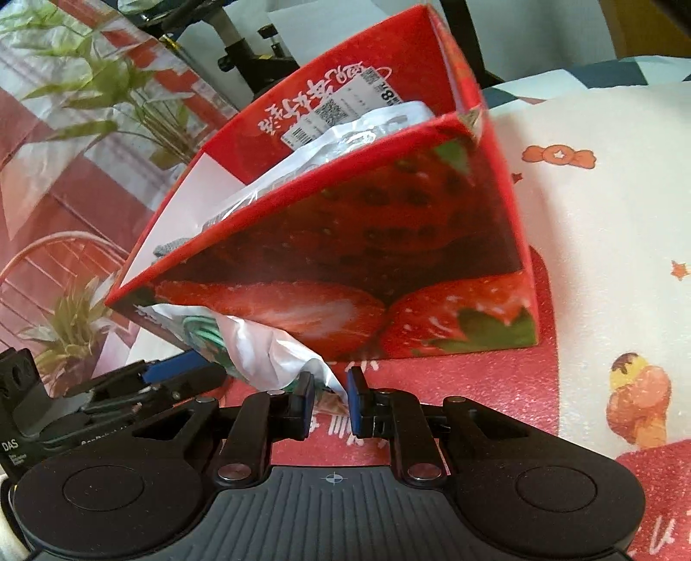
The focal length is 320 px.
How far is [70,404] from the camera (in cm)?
18.4

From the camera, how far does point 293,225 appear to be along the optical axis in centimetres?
9.7

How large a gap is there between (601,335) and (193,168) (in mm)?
399

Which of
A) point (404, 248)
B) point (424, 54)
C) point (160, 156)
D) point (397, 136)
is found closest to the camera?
point (397, 136)

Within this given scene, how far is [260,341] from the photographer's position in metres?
0.17

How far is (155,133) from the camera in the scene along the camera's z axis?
0.57 meters

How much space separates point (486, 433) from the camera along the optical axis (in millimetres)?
76

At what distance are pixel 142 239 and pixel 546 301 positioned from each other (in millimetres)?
332

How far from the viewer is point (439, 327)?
0.453ft

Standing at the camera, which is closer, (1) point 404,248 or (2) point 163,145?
(1) point 404,248

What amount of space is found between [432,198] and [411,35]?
219 mm

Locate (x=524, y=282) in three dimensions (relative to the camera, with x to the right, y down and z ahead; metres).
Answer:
(0.067, -0.007, 0.098)

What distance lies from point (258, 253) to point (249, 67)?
89.3 cm

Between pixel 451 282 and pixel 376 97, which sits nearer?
pixel 451 282

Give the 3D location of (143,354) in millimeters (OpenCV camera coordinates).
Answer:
(-314, 88, 466)

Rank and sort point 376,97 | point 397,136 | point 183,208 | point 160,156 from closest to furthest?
point 397,136
point 376,97
point 183,208
point 160,156

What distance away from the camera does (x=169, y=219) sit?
0.30m

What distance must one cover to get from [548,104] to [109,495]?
361 millimetres

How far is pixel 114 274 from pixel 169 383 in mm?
453

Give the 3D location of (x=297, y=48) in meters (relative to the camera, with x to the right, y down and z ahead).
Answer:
(-0.087, -0.646, 0.635)

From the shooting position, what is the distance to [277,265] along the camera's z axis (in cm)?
11.9

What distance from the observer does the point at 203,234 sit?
115mm

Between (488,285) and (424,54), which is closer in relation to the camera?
(488,285)
